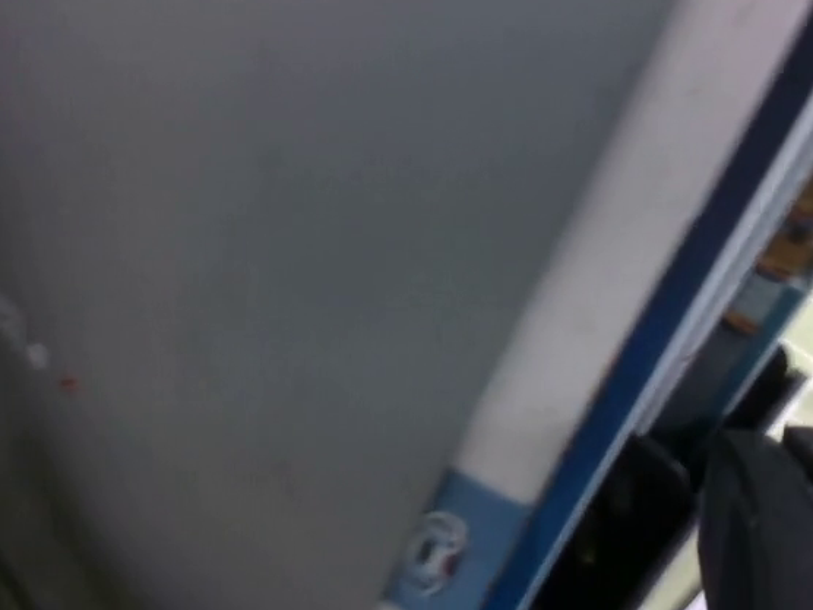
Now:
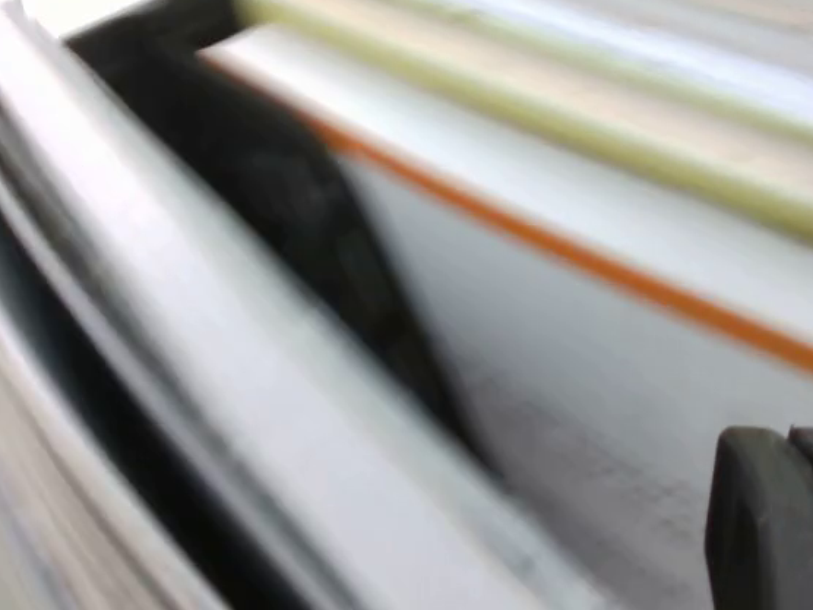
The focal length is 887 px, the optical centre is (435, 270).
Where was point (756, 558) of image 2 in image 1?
on the gripper
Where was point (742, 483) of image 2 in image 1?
on the gripper
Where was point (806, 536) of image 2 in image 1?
on the gripper
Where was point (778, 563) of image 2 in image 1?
on the gripper
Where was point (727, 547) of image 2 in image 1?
on the gripper
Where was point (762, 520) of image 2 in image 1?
on the gripper
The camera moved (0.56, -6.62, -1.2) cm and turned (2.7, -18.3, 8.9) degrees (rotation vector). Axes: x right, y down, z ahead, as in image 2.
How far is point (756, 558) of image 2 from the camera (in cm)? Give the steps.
In image 1: it moves with the camera, so can't triangulate
Depth ≈ 9.3 cm
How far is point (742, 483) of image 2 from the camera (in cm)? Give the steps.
In image 1: it moves with the camera, so can't triangulate
Depth ≈ 10.2 cm
